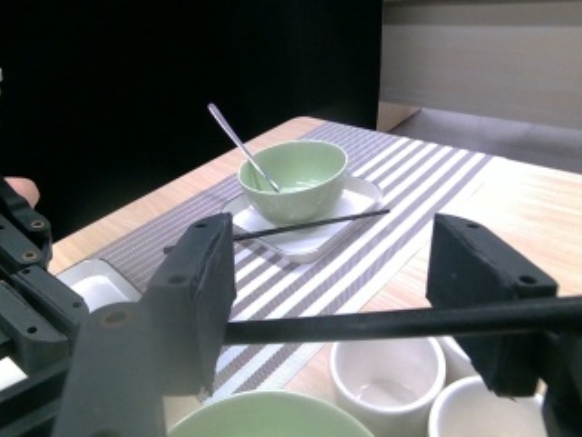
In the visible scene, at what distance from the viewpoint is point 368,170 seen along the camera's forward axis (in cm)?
53.1

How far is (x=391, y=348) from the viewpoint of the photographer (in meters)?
0.250

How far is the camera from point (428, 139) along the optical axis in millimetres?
1939

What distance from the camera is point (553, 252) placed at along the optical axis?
0.354 metres

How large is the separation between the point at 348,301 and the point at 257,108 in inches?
34.09

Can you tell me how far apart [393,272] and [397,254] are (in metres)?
0.026

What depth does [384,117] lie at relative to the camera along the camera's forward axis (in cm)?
203.1

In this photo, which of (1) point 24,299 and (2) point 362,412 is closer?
(1) point 24,299

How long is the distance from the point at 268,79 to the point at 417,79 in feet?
2.996

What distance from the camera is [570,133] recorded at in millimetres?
1720

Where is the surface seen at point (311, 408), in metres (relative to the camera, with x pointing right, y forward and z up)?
(0.010, 0.195, -0.094)

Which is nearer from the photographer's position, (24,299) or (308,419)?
(24,299)

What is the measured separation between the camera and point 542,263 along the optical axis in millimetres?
345

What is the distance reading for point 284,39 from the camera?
3.601 feet

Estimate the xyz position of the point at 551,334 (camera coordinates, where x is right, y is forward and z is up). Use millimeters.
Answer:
(43, 65, -19)

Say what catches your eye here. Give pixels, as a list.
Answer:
- chopstick (386, 321)

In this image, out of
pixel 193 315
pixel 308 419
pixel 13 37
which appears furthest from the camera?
pixel 13 37

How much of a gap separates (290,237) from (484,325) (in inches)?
14.53
